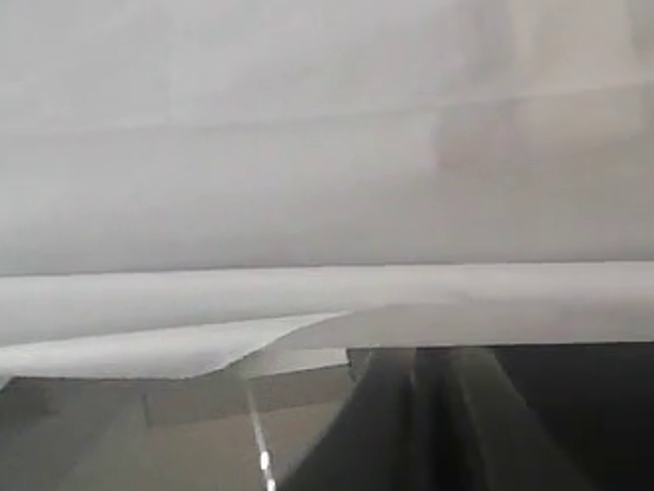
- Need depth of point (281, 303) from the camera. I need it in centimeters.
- 65.0 centimeters
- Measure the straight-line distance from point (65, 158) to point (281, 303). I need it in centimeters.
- 19.9 centimeters
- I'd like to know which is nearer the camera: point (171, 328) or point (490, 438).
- point (490, 438)
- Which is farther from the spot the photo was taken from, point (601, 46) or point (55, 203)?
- point (55, 203)
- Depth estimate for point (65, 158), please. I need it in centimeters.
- 72.2 centimeters
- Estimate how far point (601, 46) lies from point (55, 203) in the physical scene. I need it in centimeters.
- 40.2 centimeters
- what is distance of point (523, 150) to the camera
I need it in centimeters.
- 60.7 centimeters
